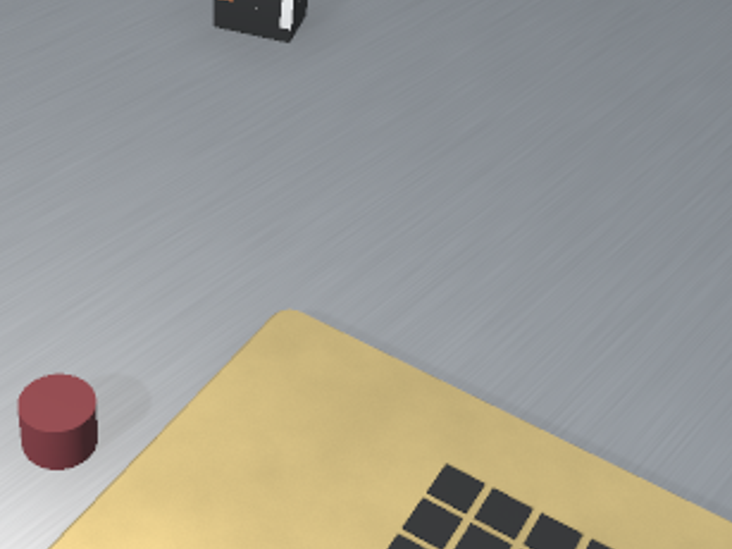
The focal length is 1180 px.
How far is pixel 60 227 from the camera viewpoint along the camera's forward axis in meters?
0.533

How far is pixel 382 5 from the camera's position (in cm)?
72.1

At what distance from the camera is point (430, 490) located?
431mm

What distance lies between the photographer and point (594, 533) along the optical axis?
427 millimetres

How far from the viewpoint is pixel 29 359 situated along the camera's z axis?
1.544ft

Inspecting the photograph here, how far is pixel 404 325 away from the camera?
1.680 ft

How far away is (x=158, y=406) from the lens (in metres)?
0.461
